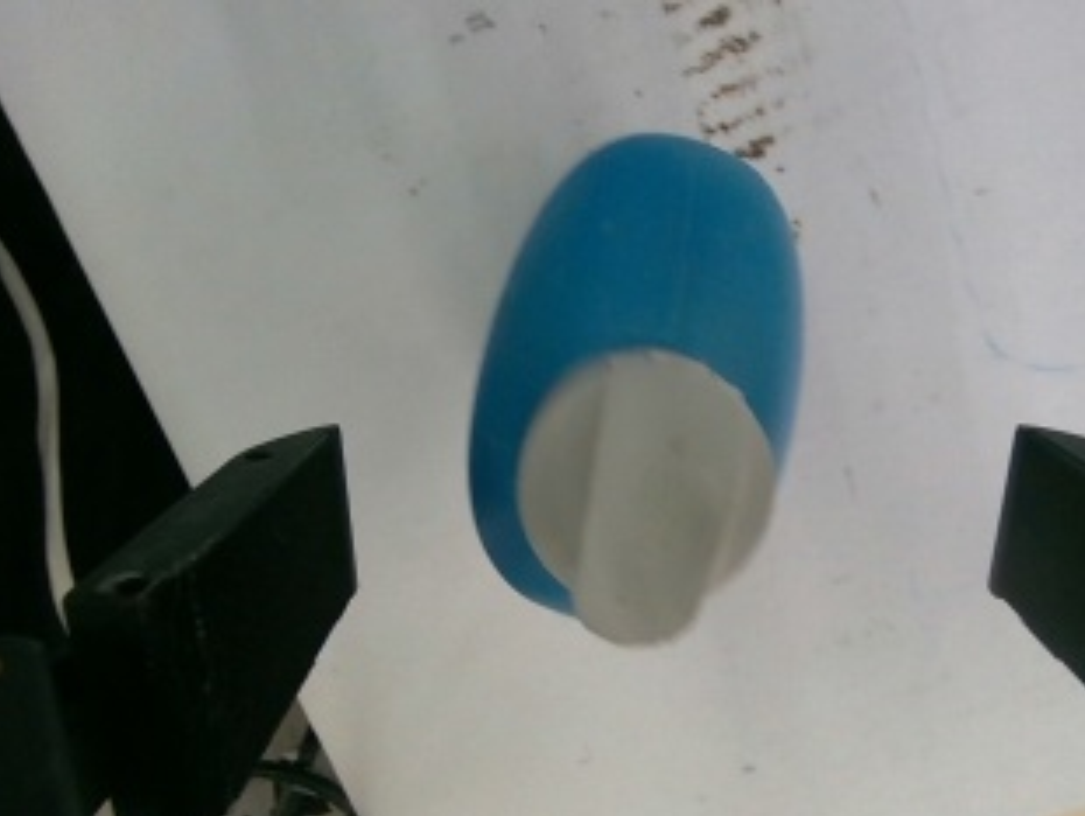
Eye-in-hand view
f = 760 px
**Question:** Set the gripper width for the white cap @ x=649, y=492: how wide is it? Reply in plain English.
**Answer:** Somewhere near 0.032 m.

